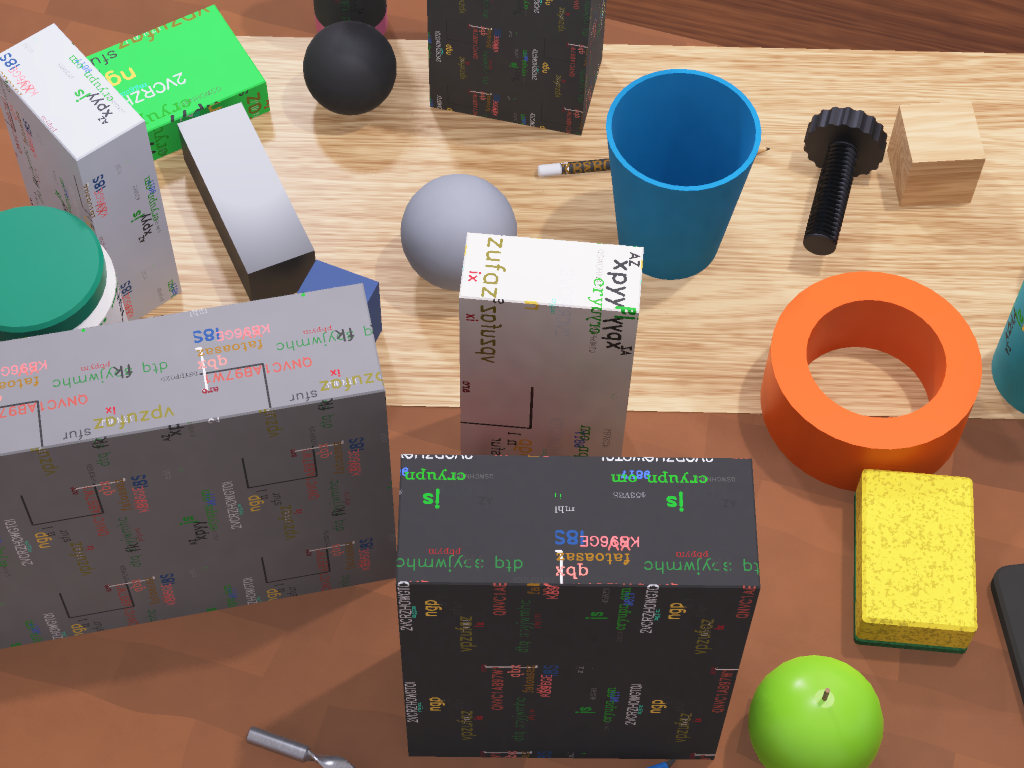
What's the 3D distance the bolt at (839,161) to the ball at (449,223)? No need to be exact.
Approximately 24 centimetres.
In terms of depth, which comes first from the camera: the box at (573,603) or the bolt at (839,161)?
The box.
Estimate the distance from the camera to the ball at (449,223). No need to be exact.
Approximately 113 centimetres.
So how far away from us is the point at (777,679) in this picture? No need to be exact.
Approximately 100 centimetres.
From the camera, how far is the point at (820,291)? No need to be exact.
Approximately 113 centimetres.
